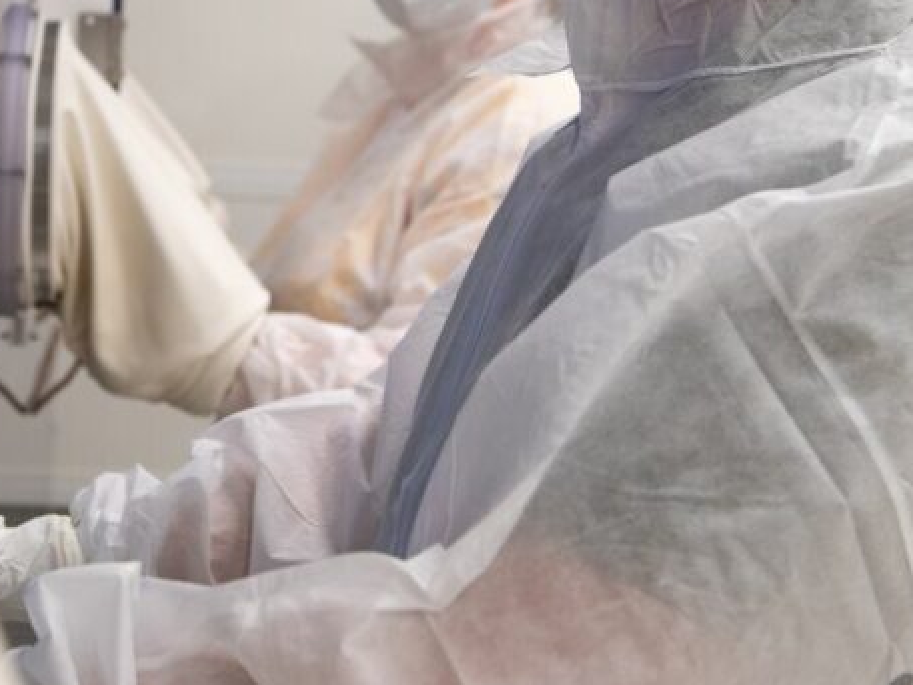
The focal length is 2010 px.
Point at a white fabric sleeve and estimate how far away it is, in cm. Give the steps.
Pixel: (144, 256)
Opposite edges: (62, 46), (202, 412)
Size in pixels = √((202 - 62)² + (412 - 46)²) = 392 px
Actual size ≈ 34.4 cm
Depth = focal length · actual size / size in pixels = 2010 · 34.4 / 392 = 176.4 cm
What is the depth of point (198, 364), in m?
1.764
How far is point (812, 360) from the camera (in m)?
0.950
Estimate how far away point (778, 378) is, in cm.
95.0
